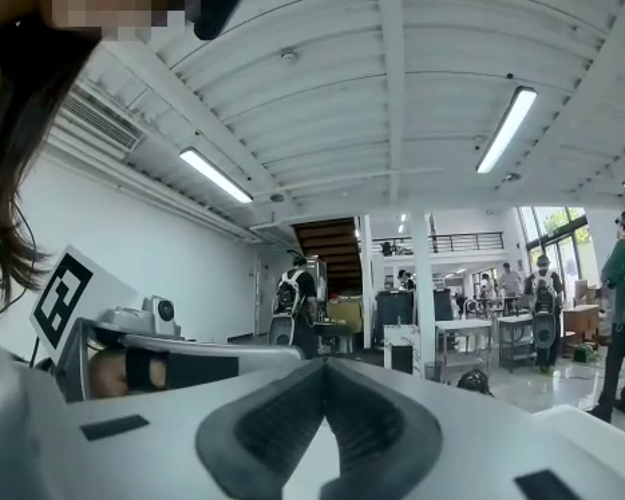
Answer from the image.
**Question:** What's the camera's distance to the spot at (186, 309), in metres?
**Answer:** 2.911 m

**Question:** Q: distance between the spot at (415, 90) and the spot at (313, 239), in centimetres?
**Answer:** 317.5 cm

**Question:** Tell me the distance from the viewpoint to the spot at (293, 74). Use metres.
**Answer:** 1.322 m

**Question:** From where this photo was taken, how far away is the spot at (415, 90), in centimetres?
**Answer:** 134.1 cm

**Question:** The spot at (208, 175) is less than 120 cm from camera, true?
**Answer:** no

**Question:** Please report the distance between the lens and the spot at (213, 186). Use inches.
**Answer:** 113.0 in

